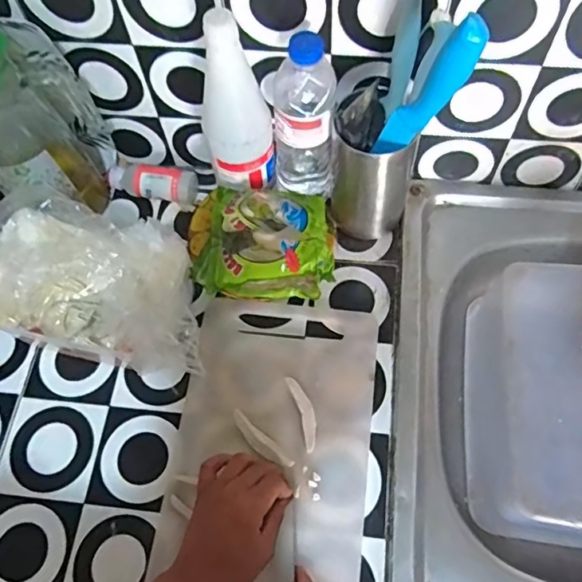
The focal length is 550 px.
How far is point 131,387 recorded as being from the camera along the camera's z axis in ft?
1.976

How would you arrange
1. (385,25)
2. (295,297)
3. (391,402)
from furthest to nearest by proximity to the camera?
1. (295,297)
2. (391,402)
3. (385,25)

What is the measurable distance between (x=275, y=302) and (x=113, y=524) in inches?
11.18

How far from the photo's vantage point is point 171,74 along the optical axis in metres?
0.596

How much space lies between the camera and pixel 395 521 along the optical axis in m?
0.515

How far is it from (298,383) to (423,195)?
280 millimetres

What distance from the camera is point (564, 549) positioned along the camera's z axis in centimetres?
59.6

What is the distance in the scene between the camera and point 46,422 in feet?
1.947

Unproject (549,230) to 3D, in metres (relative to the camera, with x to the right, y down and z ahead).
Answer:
(0.307, -0.072, 0.651)

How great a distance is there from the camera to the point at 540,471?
506mm

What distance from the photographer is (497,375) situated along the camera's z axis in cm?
56.9

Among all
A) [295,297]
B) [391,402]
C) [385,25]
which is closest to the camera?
[385,25]

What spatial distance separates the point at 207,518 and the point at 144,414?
0.528 ft

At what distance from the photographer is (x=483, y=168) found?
66.3cm

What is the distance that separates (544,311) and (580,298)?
0.130ft

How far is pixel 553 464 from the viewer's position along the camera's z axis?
51.0 cm

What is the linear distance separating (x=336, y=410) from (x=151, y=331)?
206 mm

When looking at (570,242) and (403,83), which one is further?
(570,242)

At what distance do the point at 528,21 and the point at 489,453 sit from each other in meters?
0.414

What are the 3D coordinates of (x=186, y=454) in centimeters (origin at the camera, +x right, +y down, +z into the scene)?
(-10.7, 16.7, 56.3)

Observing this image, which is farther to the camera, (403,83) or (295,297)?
(295,297)

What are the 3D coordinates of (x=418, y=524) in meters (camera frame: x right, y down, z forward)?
(0.121, 0.222, 0.522)

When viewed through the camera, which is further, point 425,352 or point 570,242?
point 570,242
